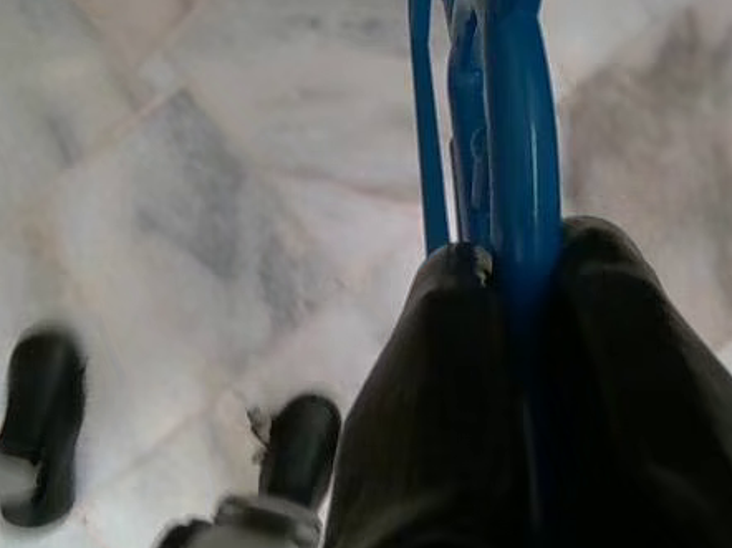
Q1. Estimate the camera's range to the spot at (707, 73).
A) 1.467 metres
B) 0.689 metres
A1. B) 0.689 metres

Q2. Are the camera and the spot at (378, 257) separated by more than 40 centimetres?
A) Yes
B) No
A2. A) Yes

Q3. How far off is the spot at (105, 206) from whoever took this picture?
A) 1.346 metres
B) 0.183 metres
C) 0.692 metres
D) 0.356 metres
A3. C) 0.692 metres

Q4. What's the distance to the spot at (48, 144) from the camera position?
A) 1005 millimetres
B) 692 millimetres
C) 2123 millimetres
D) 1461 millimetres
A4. B) 692 millimetres

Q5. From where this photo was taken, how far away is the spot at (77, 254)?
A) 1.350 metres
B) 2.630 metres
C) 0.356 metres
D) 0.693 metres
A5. D) 0.693 metres

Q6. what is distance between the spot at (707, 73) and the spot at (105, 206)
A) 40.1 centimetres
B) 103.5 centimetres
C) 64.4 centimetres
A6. C) 64.4 centimetres

